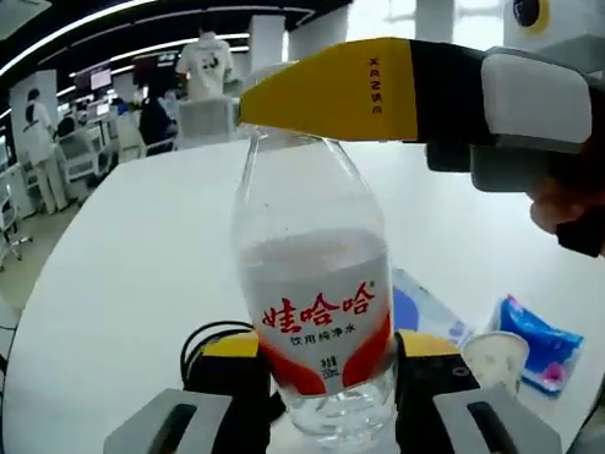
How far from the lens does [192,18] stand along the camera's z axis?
348.1 centimetres

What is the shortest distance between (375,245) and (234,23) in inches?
245.38

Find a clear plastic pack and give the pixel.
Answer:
(430, 307)

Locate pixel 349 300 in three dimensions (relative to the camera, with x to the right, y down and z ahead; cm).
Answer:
(1.4, 2.2, 7.5)

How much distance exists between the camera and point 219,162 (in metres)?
0.749

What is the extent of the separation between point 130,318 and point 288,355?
0.944 ft

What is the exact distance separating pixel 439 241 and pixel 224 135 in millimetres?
1978

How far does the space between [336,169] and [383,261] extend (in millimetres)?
33

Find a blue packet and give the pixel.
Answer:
(540, 332)

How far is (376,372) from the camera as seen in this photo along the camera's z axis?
8.7cm

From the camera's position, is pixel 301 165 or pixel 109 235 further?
pixel 109 235

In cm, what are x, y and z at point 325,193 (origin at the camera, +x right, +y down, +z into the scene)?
(0.7, -1.0, 7.7)

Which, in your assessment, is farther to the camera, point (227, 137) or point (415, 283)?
point (227, 137)

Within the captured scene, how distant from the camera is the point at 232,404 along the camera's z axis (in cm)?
6.1

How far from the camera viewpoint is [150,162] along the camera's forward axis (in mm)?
808

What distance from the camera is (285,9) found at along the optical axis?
382.7 centimetres

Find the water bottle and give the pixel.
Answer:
[314, 313]

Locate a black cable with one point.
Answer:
[202, 340]

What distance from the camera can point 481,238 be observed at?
0.398 m

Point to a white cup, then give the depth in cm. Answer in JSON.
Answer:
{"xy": [496, 356], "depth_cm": 14.9}

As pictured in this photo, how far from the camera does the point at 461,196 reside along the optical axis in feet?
1.798

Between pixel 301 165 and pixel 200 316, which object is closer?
pixel 301 165
